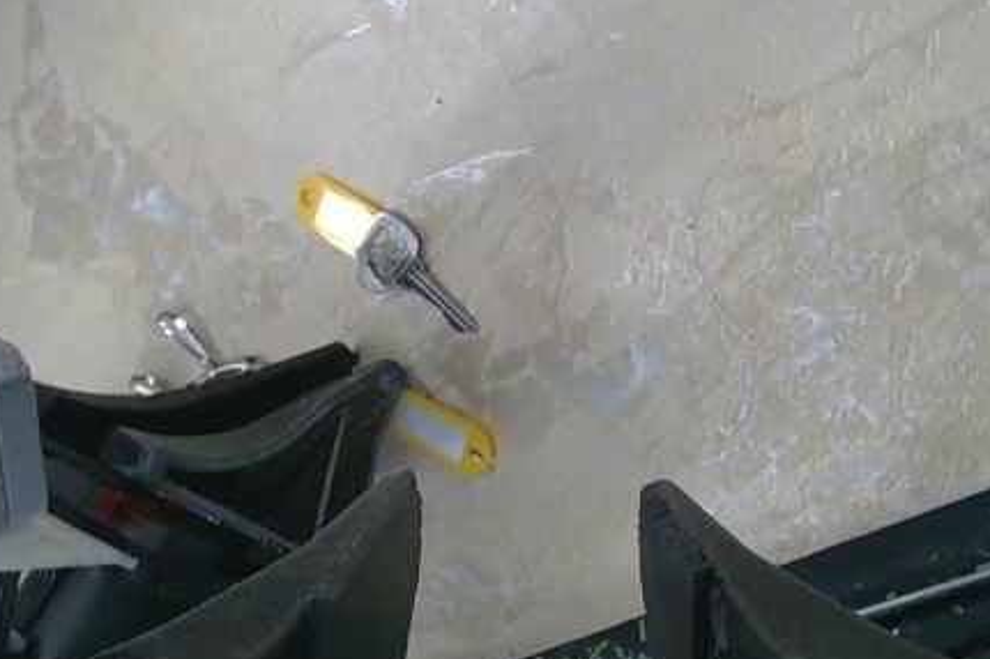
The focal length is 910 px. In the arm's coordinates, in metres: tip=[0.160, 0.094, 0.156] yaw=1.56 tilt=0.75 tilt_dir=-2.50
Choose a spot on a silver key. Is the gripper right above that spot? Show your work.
Silver key: at (392, 261)
Going straight down, the gripper lands at: (774, 326)
Error right in the picture ≈ -0.138 m
Error up in the picture ≈ 0.010 m
Picture right, in the arm's axes = (cos(yaw), sin(yaw)) = (cos(1.56), sin(1.56)) = (0.011, 1.000)
Picture up, in the arm's axes = (-sin(yaw), cos(yaw)) = (-1.000, 0.011)
Move = error right * picture right + error up * picture up = -0.138 * (0.011, 1.000) + 0.010 * (-1.000, 0.011) = (-0.012, -0.138) m
New position = tip + move = (0.160, 0.094) + (-0.012, -0.138) = (0.148, -0.044) m
Distance to move = sqrt((-0.012)^2 + (-0.138)^2) = 0.139 m
Lined up (within 0.02 m)? 0.139 >= 0.02, so no
